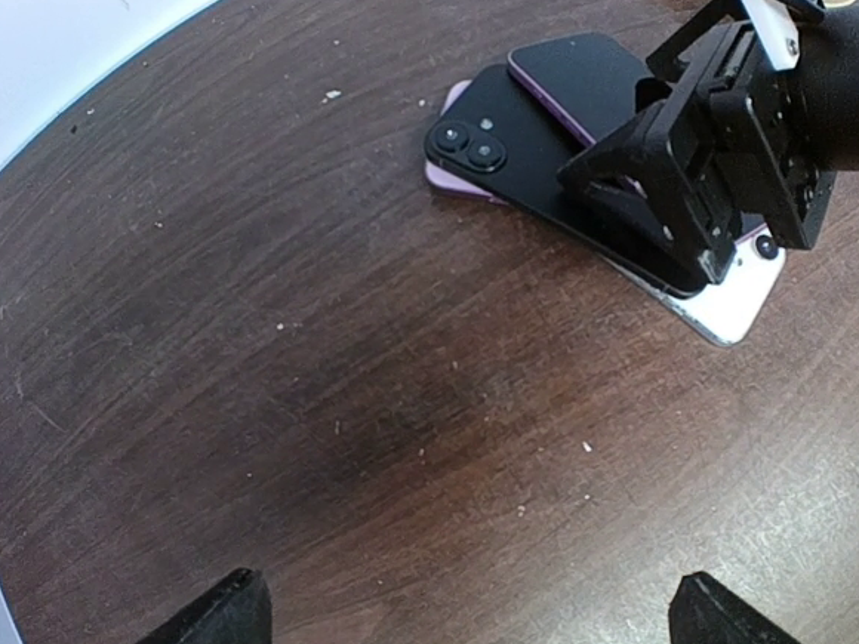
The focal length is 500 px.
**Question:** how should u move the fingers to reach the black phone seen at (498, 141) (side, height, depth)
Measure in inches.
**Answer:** 0 to the right, 3 up, 7 forward

